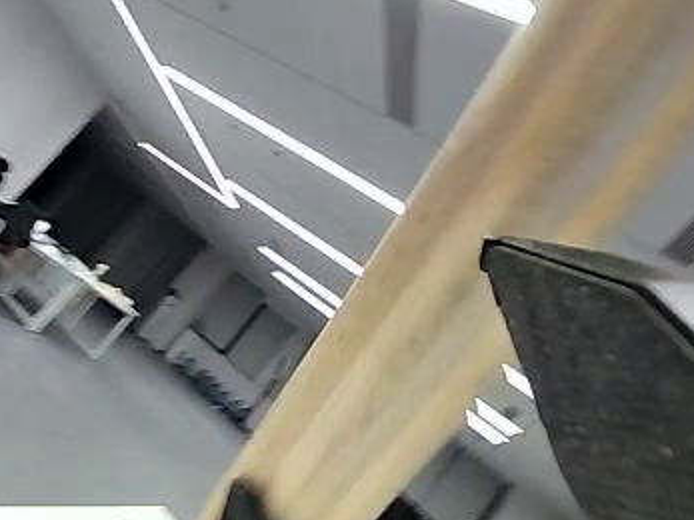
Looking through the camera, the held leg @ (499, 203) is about 20.5 cm away.
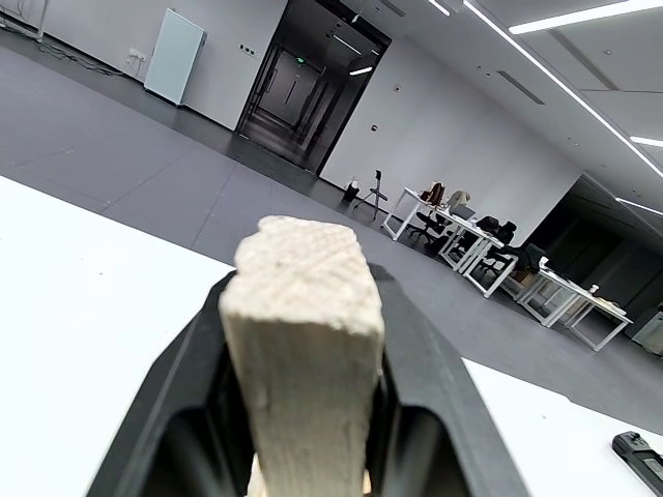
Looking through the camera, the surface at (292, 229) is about 8.1 cm away.
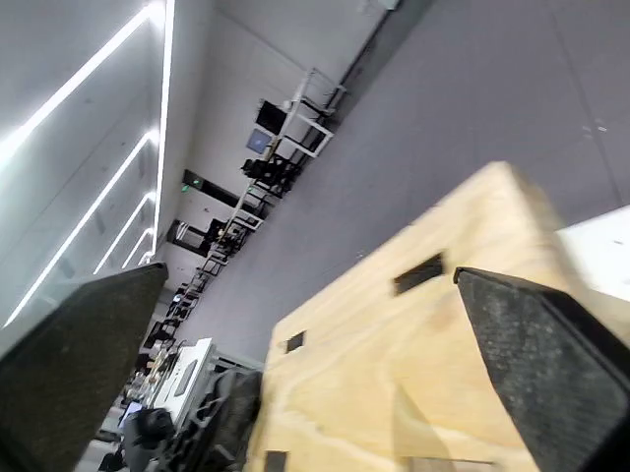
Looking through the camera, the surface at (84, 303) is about 6.2 cm away.
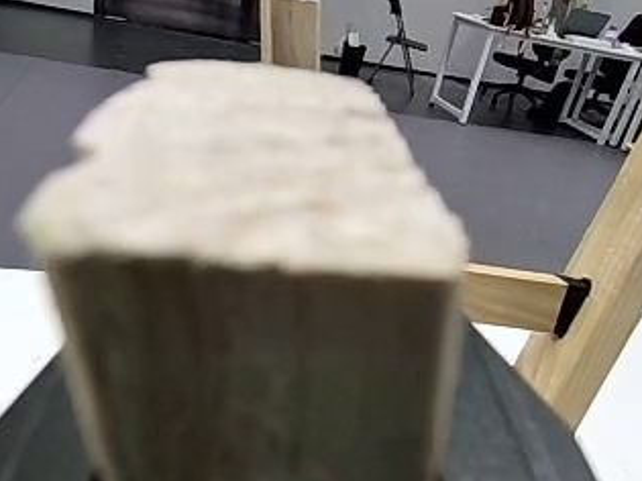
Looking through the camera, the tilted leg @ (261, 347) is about 4.8 cm away.
